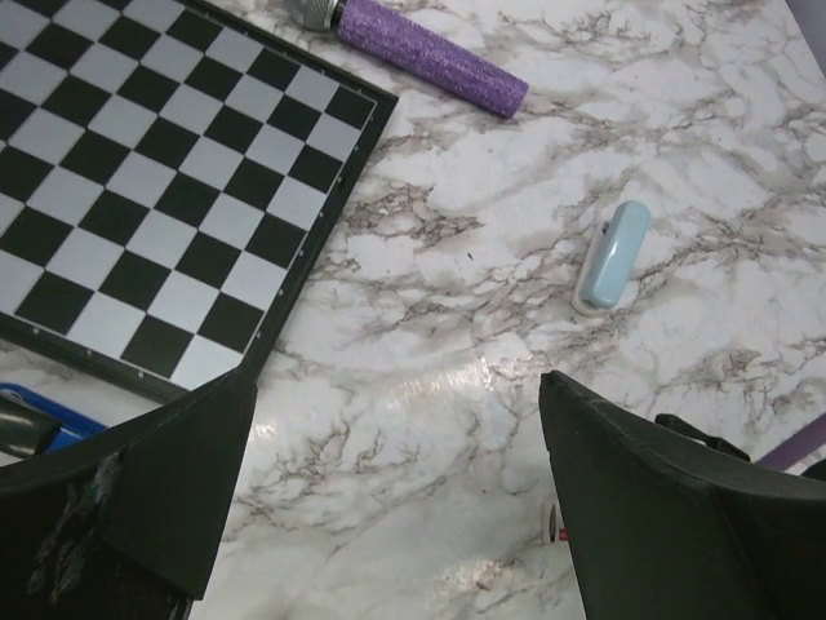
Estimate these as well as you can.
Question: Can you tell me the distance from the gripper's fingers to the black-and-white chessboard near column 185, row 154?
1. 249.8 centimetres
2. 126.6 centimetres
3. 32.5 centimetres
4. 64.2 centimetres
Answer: 3

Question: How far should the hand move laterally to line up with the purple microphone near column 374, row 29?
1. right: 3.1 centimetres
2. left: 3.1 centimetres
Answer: 2

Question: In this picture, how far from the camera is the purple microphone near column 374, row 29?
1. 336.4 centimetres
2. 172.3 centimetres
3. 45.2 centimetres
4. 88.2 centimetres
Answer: 3

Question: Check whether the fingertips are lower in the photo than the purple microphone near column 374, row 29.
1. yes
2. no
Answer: 1

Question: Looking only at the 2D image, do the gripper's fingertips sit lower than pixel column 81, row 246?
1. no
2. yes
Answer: 2

